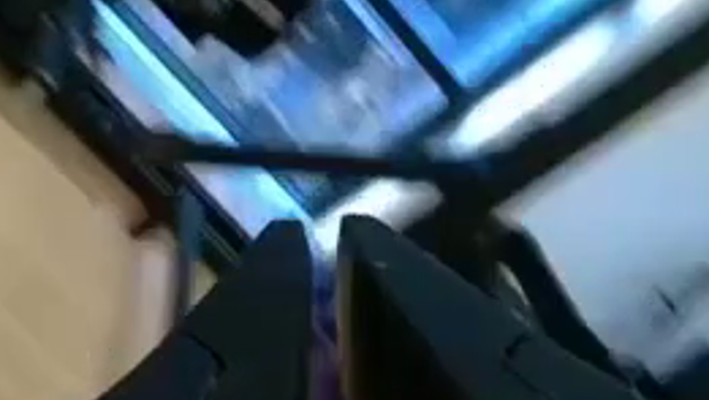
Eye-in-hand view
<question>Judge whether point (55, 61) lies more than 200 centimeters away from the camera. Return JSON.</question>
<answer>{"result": false}</answer>
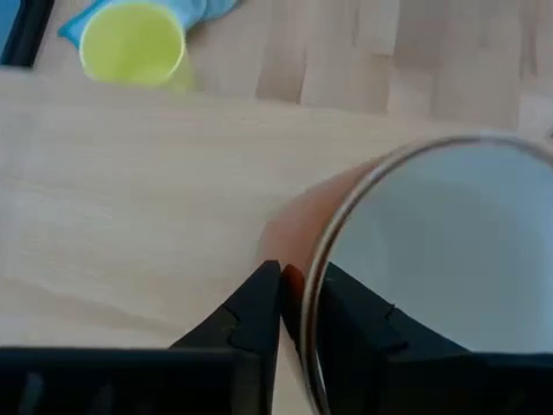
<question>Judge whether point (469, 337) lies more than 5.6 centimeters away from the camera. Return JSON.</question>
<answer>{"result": true}</answer>
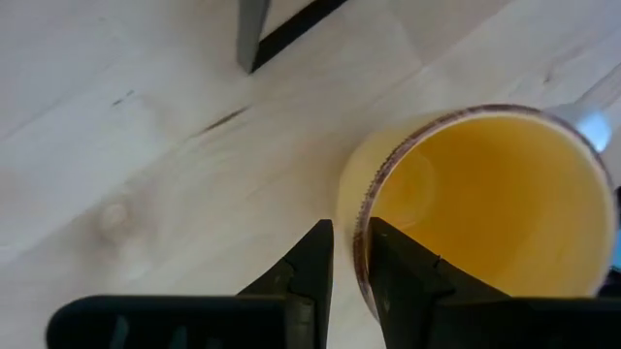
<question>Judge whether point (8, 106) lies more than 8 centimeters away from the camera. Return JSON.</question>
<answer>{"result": true}</answer>
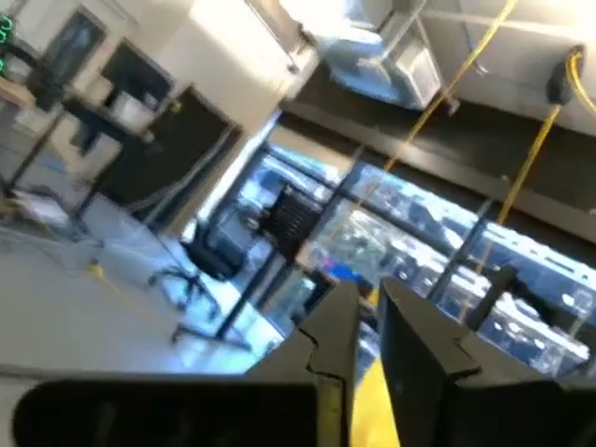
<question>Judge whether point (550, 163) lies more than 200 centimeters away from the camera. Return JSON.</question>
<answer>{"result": true}</answer>
